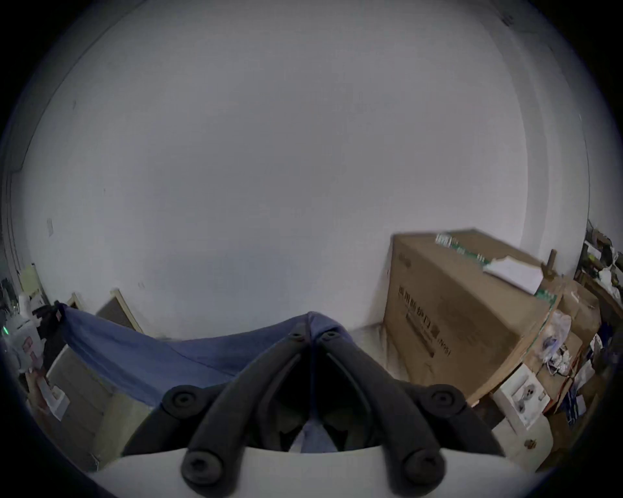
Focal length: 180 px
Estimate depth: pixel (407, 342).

0.622 meters or so.

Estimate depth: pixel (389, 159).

0.599 meters or so.

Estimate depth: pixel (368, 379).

0.055 meters or so.

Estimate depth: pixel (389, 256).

0.753 meters or so.

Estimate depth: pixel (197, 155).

0.525 meters or so.

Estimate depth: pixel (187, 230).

0.618 meters or so.

